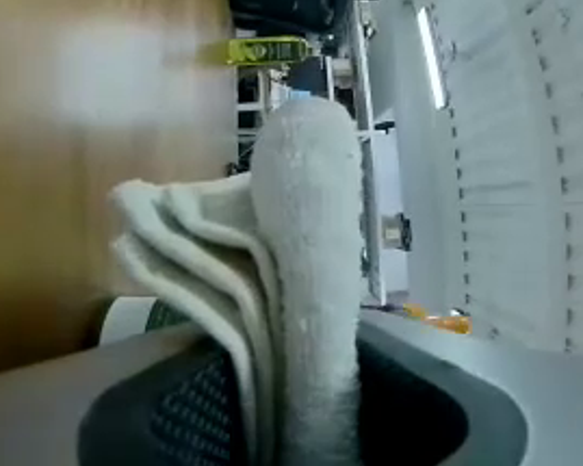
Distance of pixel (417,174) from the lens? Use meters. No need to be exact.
4.21
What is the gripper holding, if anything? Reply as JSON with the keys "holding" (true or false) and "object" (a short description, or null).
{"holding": true, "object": "white cloth"}
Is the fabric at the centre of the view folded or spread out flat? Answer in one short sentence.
It is folded into several layers.
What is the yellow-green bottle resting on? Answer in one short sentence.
The bottle is on the wooden surface.
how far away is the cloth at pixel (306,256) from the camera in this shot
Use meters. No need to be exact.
0.08
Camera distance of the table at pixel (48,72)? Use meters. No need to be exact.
0.11
